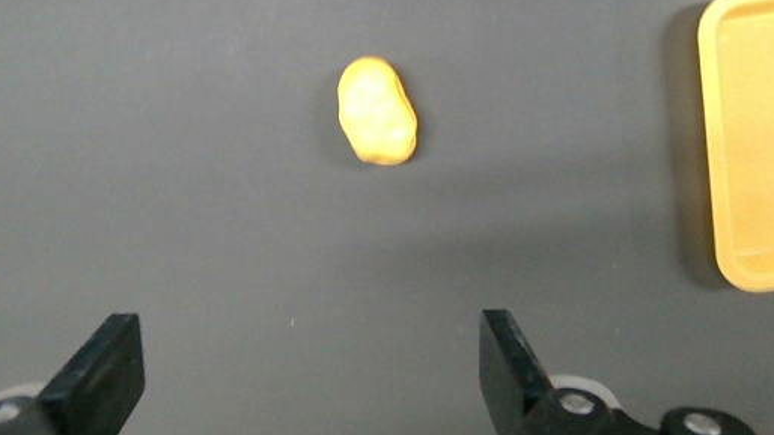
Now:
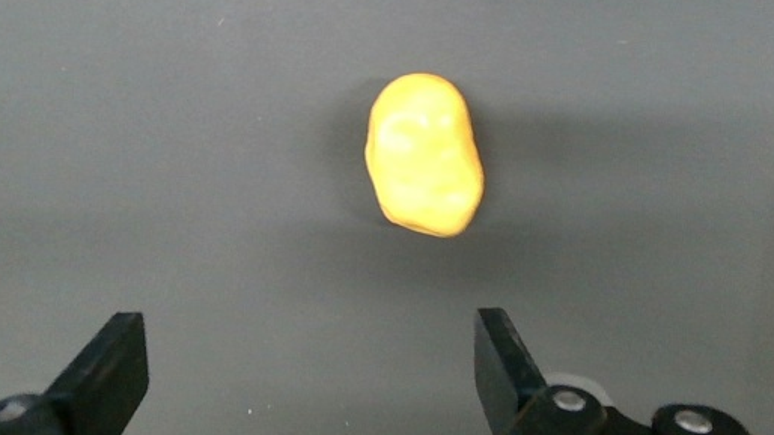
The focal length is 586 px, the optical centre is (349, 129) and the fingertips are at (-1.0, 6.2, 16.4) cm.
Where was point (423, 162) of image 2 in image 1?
[375, 112]
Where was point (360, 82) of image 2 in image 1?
[329, 74]
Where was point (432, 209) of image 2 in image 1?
[386, 141]
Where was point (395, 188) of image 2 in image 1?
[360, 133]
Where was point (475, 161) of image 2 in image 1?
[408, 106]
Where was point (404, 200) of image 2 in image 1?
[367, 139]
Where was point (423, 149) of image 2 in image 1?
[373, 103]
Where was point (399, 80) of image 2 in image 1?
[352, 64]
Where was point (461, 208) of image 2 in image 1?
[405, 138]
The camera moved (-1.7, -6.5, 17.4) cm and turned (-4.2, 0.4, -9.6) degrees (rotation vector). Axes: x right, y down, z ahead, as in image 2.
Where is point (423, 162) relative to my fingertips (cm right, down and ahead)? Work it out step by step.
In image 1: (375, 112)
Lens distortion: small
Corrected for the turn = (375, 112) rotated by (4.2, -0.4, 9.6) degrees = (377, 73)
Shift in y = 73 − 162 = -89 px
Pixels from centre = 73 − 129 = -56 px
Depth = (focal length × move down − pixels from centre × move ahead) ÷ shift = (586 × (-6.5) − (-56) × 17.4) ÷ (-89) = (-3809 − (-974.4)) ÷ (-89) = -2834.6 ÷ (-89) = 31.8 cm
Right of the camera = (x − centre x) × depth ÷ focal length = (423 − 349) × 31.8 ÷ 586 = 4.0 cm
Down from the camera = (y − centre y) × depth ÷ focal length = (162 − 129) × 31.8 ÷ 586 = 1.8 cm
Offset = (right, down, depth) − fingertips = (4.0, 1.8, 31.8) − (-1.0, 6.2, 16.4) = (5.0, -4.4, 15.4) cm
If I closed now, would that point be between the fingertips? no
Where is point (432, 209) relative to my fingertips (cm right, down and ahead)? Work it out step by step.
In image 1: (386, 141)
Lens distortion: small
Corrected for the turn = (386, 141) rotated by (4.2, -0.4, 9.6) degrees = (383, 104)
Shift in y = 104 − 209 = -105 px
Pixels from centre = 104 − 129 = -25 px
Depth = (focal length × move down − pixels from centre × move ahead) ÷ shift = (586 × (-6.5) − (-25) × 17.4) ÷ (-105) = (-3809 − (-435)) ÷ (-105) = -3374 ÷ (-105) = 32.1 cm
Right of the camera = (x − centre x) × depth ÷ focal length = (432 − 349) × 32.1 ÷ 586 = 4.5 cm
Down from the camera = (y − centre y) × depth ÷ focal length = (209 − 129) × 32.1 ÷ 586 = 4.4 cm
Offset = (right, down, depth) − fingertips = (4.5, 4.4, 32.1) − (-1.0, 6.2, 16.4) = (5.5, -1.8, 15.7) cm
If I closed now, would that point be between the fingertips? no
